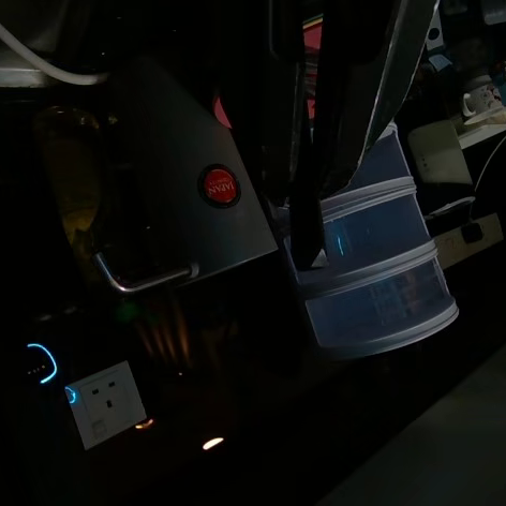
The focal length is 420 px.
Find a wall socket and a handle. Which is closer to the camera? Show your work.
Wall socket: at (105, 403), depth ~ 52.6 cm
Handle: at (127, 288), depth ~ 34.9 cm
Comparison: 34.9 < 52.6
Closer: handle
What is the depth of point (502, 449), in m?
0.60
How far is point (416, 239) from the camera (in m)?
0.60
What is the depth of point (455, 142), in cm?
82.4
